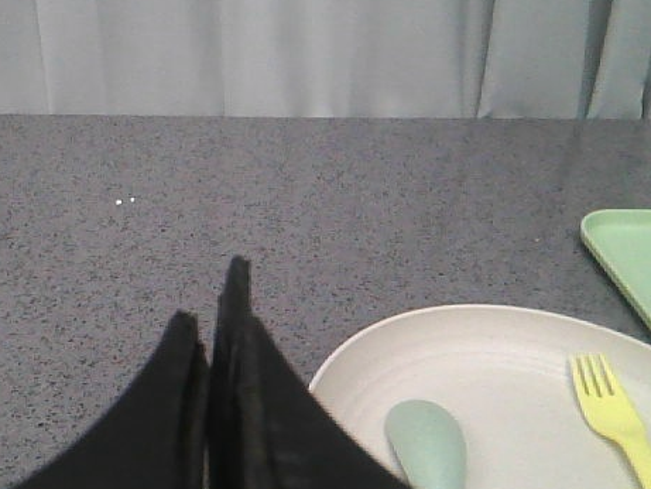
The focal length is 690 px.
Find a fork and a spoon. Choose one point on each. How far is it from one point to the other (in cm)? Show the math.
Fork: pixel (609, 411), depth ≈ 35.9 cm
Spoon: pixel (424, 433), depth ≈ 34.0 cm
Difference across the image ≈ 10.1 cm
Depth difference = 35.9 - 34.0 = 1.9 cm
Straight-line distance = √(difference across the image² + depth difference²) = √(10.1² + 1.9²) = 10.3 cm
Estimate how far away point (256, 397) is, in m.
0.090
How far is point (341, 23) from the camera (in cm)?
67.0
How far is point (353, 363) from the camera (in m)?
0.372
